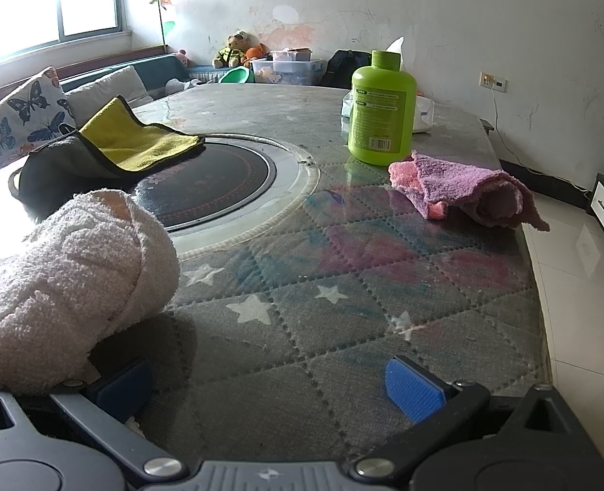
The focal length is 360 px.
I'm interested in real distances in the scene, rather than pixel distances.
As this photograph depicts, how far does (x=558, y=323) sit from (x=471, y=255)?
4.197 feet

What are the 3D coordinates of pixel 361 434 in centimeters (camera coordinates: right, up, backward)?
(2.5, -7.4, -12.8)

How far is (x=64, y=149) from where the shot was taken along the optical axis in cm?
30.1

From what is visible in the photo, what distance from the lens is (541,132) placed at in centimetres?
185.9

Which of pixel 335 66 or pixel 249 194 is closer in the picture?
pixel 249 194

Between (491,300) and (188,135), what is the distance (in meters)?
0.414

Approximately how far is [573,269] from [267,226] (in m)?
1.778

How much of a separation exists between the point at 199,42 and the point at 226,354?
296.8 cm

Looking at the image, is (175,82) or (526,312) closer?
(526,312)

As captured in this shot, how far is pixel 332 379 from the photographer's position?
5.96 inches

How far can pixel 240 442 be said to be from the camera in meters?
0.123

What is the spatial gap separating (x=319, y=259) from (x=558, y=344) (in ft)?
4.177

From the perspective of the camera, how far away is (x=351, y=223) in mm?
265

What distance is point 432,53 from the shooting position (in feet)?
6.366

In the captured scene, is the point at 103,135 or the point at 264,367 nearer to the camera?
the point at 264,367

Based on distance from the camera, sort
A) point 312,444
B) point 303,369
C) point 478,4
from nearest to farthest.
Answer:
point 312,444 < point 303,369 < point 478,4

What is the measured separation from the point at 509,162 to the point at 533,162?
177 millimetres

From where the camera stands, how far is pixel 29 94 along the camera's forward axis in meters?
1.352

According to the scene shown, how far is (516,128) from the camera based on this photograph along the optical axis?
1932 millimetres

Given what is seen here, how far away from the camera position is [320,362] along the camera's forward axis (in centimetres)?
15.9

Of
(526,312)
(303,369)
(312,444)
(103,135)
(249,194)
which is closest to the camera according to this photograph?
(312,444)

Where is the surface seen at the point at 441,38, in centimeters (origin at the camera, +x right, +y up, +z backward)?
(89.1, 129.8, -186.7)

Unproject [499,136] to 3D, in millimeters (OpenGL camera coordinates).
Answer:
(1287, 719, -2019)
